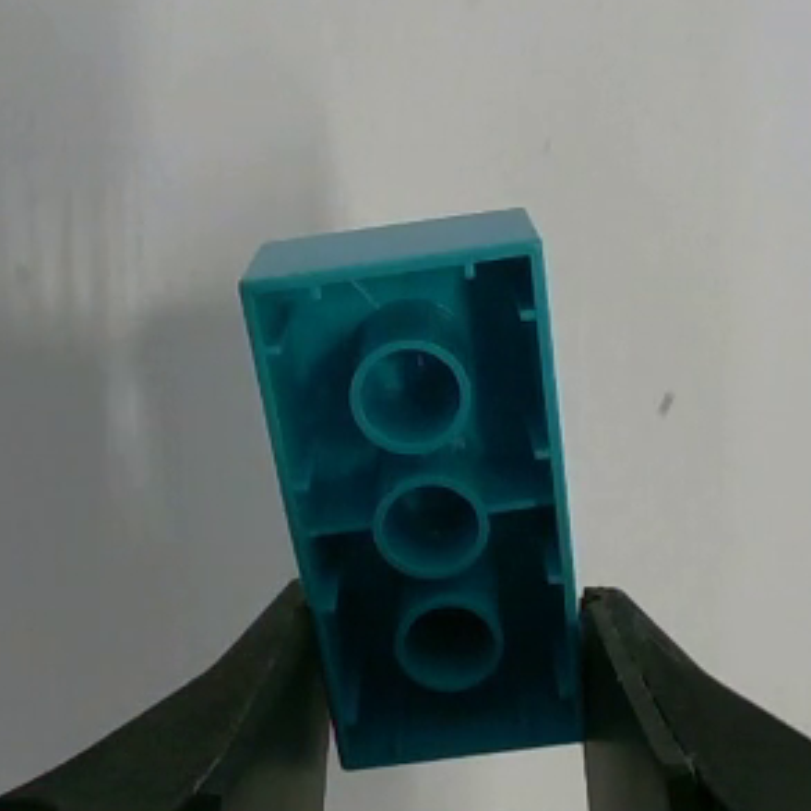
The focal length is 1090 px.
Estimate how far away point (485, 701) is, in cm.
13.4
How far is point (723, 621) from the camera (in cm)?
24.5
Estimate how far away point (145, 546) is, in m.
0.197
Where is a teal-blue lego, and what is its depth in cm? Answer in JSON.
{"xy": [402, 341], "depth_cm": 11.2}
